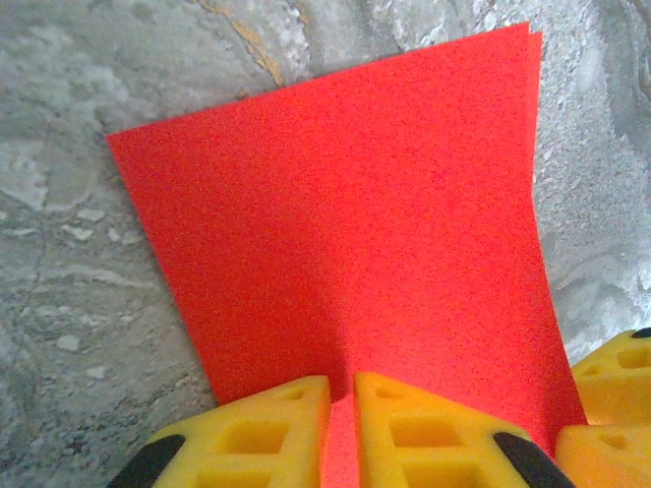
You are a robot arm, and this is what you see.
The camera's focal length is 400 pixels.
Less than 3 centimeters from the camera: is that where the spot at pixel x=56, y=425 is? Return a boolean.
False
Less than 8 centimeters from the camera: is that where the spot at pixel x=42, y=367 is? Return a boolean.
True
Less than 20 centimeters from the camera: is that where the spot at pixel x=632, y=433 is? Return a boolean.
True
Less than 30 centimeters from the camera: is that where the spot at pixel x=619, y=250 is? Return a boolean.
True
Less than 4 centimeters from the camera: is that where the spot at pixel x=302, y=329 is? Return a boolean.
False
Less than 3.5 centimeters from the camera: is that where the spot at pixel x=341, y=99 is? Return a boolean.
False
